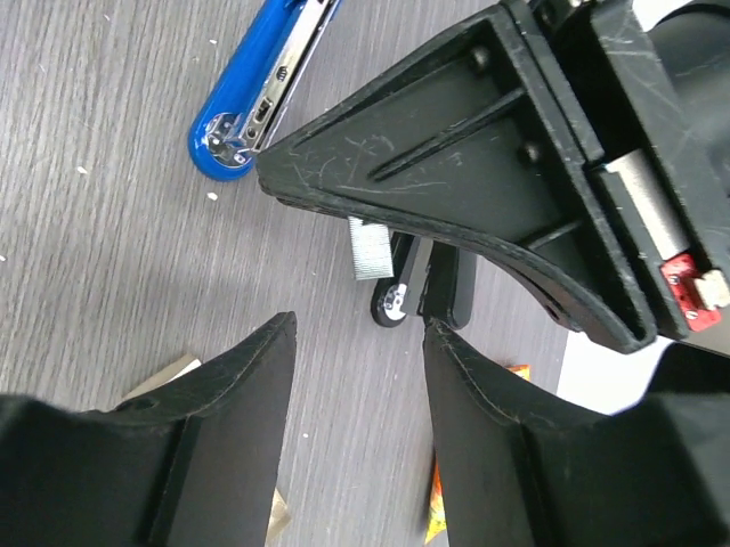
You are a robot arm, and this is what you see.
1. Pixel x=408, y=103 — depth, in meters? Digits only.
0.130
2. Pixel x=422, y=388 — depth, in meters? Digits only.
0.392
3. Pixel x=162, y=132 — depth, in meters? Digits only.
0.222
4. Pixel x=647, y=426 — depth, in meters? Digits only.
0.036
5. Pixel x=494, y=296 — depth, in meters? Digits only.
0.452
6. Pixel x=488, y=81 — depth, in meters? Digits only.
0.126
